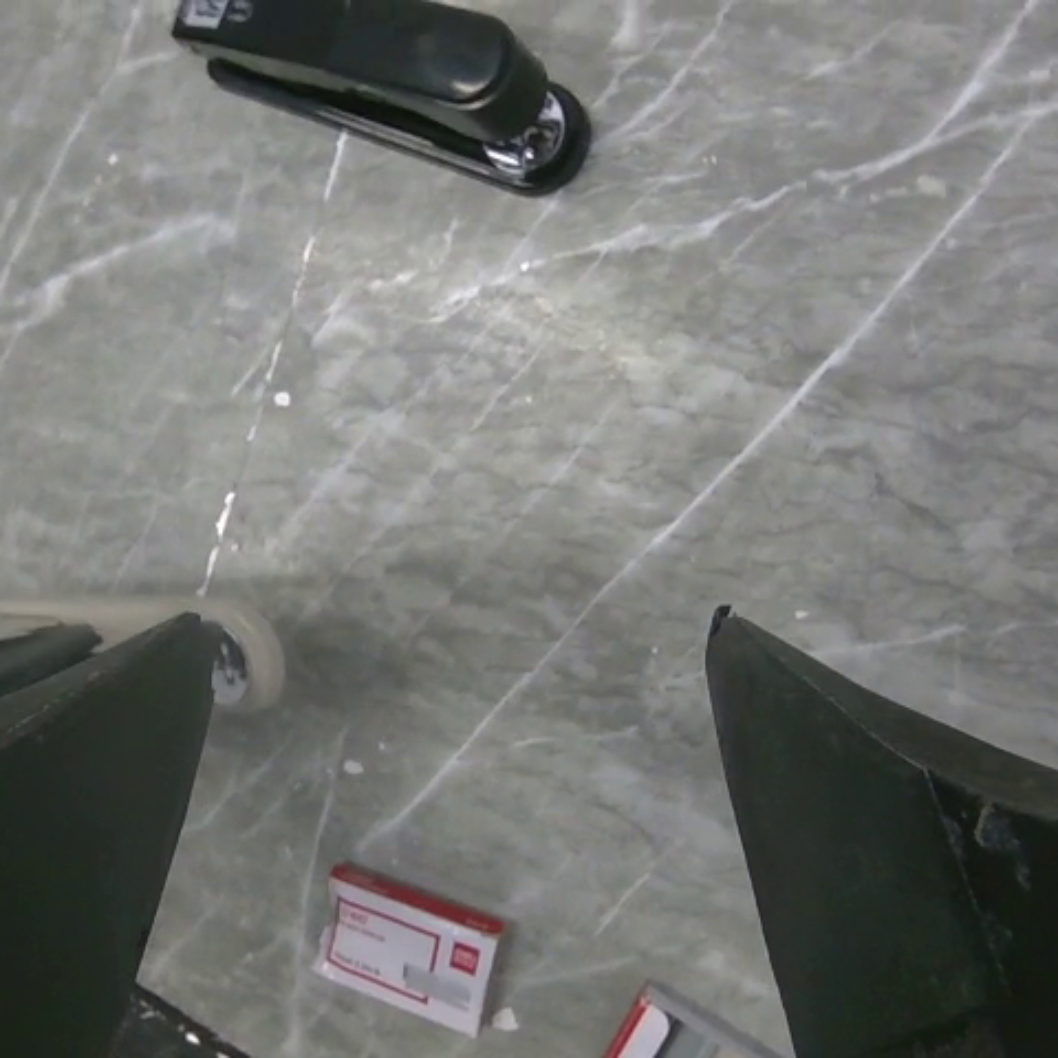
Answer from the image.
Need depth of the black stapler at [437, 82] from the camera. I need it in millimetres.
247 millimetres

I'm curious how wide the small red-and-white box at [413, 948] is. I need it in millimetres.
42 millimetres

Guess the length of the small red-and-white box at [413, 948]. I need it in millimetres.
62 millimetres

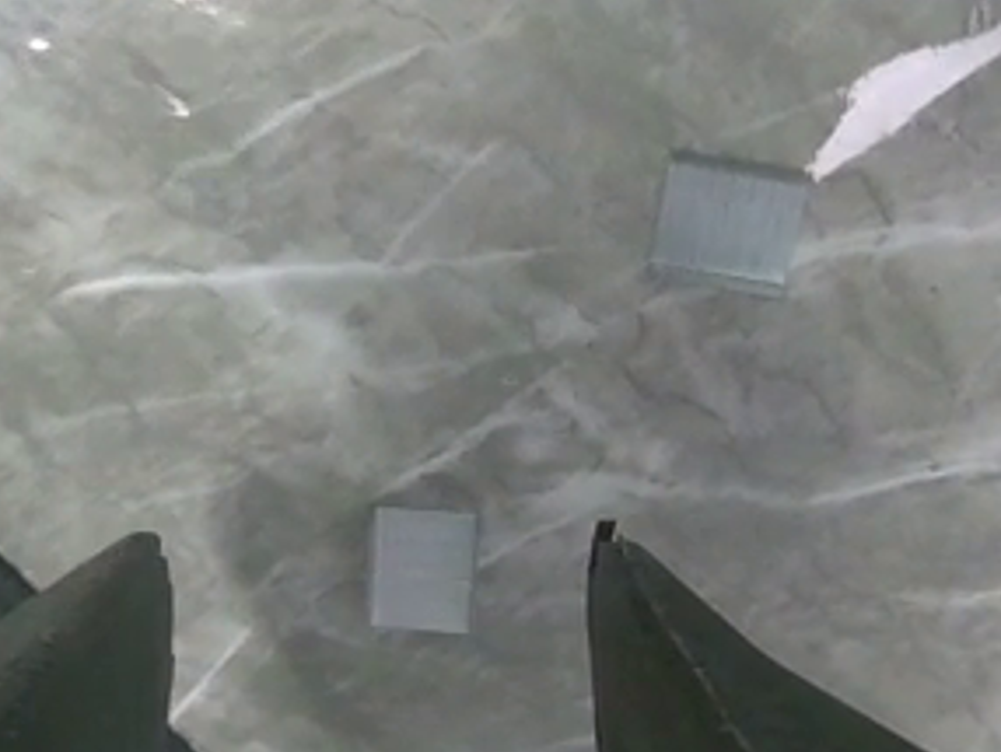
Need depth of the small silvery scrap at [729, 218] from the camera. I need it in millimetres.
146 millimetres

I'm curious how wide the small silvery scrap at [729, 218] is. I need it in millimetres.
15 millimetres

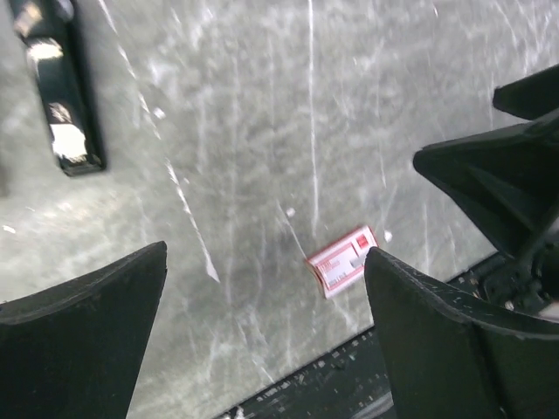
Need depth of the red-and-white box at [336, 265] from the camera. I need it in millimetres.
314 millimetres

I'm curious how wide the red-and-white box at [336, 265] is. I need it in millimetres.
41 millimetres

